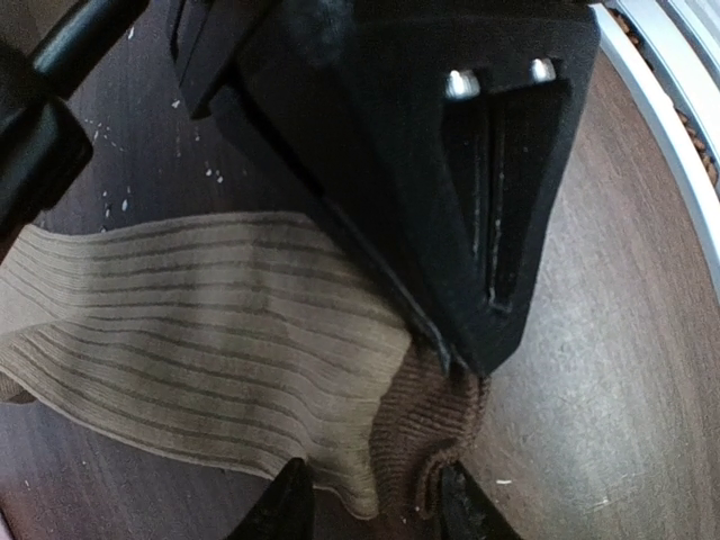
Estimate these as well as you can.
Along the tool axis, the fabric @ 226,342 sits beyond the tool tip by 1 inch.
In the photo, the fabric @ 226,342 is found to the left of the gripper.
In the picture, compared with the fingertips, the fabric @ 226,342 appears higher.
